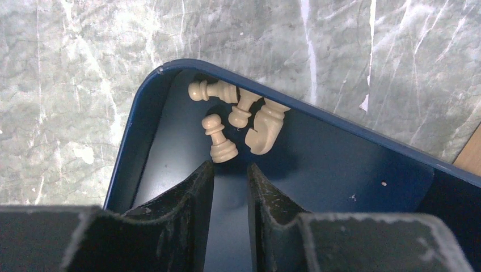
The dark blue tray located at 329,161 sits 6.5 cm from the gripper's fingertips.
